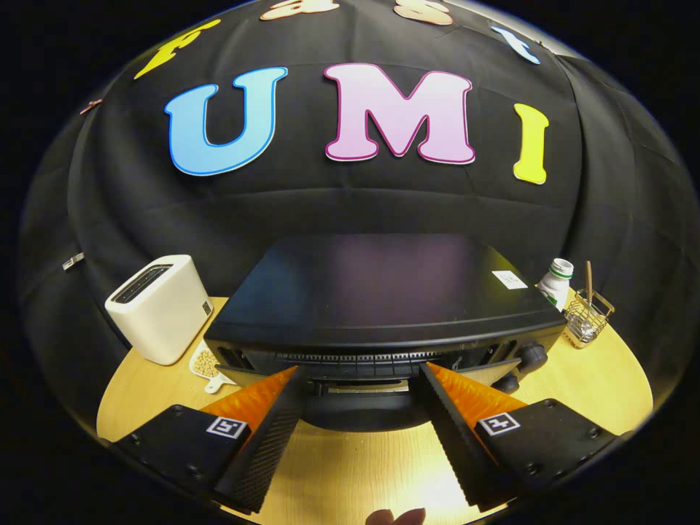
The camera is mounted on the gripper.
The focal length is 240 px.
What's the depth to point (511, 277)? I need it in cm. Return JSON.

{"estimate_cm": 21.7}

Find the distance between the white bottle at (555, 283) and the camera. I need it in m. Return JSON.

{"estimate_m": 0.252}

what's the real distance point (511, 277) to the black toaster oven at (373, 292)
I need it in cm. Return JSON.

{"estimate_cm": 15.5}

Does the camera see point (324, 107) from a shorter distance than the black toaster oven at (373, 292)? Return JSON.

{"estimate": false}

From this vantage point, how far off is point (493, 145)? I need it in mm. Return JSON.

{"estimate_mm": 475}

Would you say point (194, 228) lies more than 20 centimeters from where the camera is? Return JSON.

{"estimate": true}

